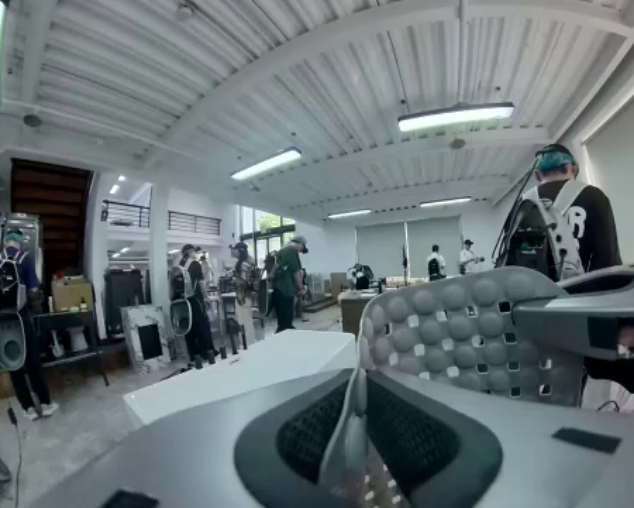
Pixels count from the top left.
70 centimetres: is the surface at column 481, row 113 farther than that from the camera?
Yes
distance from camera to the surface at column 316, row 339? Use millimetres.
1682 millimetres
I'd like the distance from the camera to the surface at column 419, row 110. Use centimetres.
205.2 centimetres
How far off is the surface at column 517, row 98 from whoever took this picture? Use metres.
1.432 metres
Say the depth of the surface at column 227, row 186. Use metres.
4.171 metres
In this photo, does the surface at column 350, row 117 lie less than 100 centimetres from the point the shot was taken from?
No
